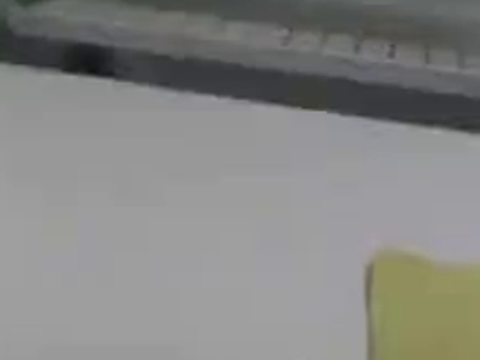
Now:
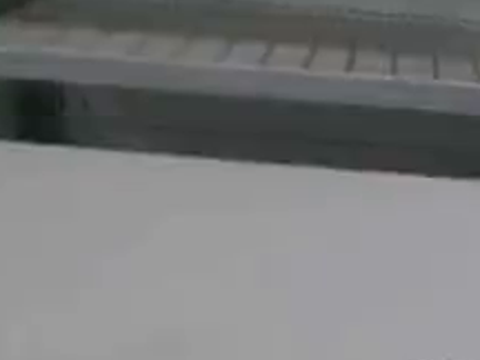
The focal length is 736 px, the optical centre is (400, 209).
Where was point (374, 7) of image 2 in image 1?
[381, 3]
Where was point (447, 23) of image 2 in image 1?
[442, 20]
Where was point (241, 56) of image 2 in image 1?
[267, 36]
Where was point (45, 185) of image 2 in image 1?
[144, 109]
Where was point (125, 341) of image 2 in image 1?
[208, 191]
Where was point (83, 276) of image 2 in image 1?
[178, 159]
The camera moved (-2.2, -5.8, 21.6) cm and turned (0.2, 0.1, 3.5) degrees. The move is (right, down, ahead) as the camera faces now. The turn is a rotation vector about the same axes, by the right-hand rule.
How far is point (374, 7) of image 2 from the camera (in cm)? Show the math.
Same point in image 1: (381, 3)
Lens distortion: small
With the camera's turn undone = (381, 3) rotated by (-0.2, -0.1, -3.5) degrees = (367, 7)
Disparity in x = 367 - 374 = -7 px, too small to triangulate
Depth by eye: about 127.7 cm
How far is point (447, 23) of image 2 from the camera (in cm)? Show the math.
Same point in image 1: (442, 20)
Lens distortion: small
With the camera's turn undone = (442, 20) rotated by (-0.2, -0.1, -3.5) degrees = (429, 21)
Disparity in x = 429 - 447 = -18 px
Pixels from centre = 429 - 400 = 29 px
Depth = (focal length * move right - pixels from centre * move ahead) / disparity = (736 * (-2.2) - 29 * 21.6) / (-18) = (-1619.2 - 626.4) / (-18) = -2245.6 / (-18) = 124.8 cm
